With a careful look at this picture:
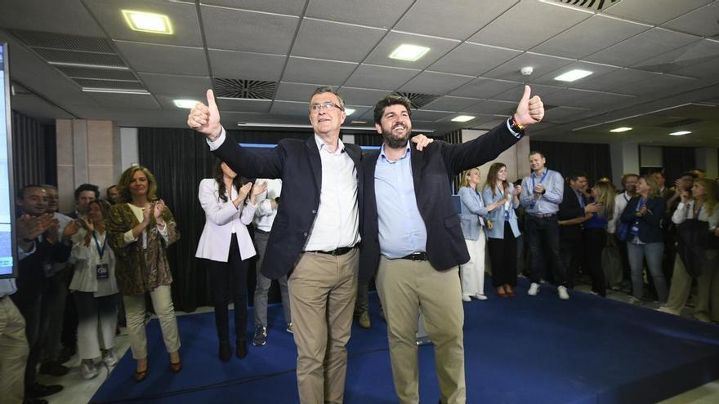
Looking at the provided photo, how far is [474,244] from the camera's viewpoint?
160 inches

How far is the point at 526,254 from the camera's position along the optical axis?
5.66m

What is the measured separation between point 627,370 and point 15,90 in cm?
595

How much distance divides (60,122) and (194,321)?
134 inches

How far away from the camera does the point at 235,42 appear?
2787 mm

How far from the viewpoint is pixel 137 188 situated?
2424 mm

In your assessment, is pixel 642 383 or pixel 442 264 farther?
pixel 642 383

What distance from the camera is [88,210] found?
9.47ft

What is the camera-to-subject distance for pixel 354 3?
2305 mm

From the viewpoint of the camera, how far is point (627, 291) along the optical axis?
455 centimetres

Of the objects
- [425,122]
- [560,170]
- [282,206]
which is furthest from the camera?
[560,170]

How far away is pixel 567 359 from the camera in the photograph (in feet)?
8.18

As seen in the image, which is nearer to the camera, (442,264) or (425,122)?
(442,264)

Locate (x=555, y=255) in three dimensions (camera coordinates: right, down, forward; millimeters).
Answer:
(2268, 613, 4016)

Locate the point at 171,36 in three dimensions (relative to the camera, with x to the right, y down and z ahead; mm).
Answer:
(-1423, -1259, 2641)

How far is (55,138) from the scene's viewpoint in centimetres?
477

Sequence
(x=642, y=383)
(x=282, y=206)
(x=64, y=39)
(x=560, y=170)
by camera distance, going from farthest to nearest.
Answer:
(x=560, y=170) > (x=64, y=39) > (x=642, y=383) > (x=282, y=206)

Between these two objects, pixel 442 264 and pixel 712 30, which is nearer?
pixel 442 264

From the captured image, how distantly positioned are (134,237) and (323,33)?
199 centimetres

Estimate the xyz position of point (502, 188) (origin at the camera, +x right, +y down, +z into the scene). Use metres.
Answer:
(1.72, -0.17, 4.19)

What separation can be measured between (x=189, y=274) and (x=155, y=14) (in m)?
3.58

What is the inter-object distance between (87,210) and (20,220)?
129 centimetres

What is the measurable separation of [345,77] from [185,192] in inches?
126
